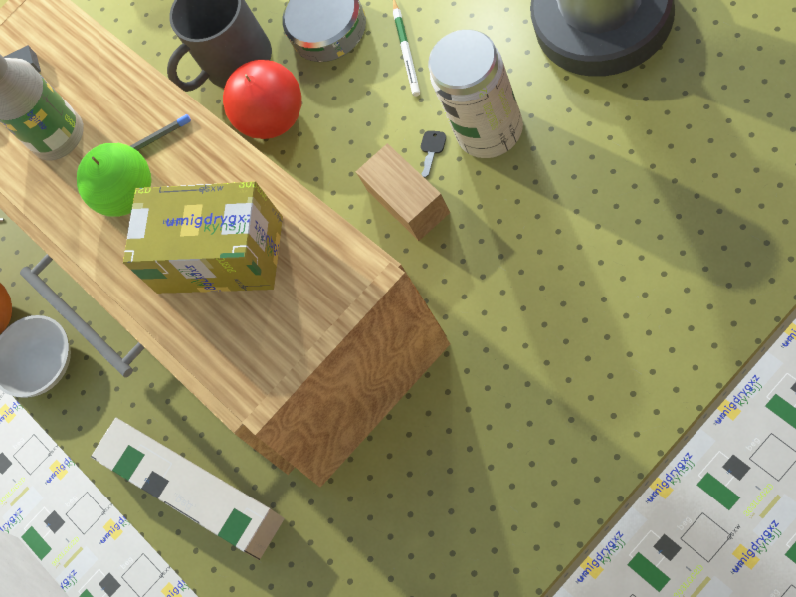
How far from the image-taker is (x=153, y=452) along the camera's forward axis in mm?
1185

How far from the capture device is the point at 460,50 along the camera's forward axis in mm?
1154

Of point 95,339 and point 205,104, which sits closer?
point 95,339

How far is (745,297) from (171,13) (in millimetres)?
640

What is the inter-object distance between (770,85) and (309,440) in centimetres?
54.7

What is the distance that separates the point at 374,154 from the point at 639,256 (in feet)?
0.895

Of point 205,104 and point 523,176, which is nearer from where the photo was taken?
point 523,176

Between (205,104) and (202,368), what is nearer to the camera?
(202,368)

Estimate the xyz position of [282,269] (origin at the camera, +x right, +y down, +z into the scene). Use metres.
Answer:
(-0.097, -0.025, 1.074)

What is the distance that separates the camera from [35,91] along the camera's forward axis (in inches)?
43.69

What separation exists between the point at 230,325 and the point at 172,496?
0.195 meters

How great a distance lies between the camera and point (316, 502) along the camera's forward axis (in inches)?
45.90

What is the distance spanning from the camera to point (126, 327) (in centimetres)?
111.3

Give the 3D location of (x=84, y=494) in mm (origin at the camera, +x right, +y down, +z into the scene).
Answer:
(-537, 335, 2192)

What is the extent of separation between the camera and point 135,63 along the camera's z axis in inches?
47.29

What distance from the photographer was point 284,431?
105.4 cm

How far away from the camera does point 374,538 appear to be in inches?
44.83
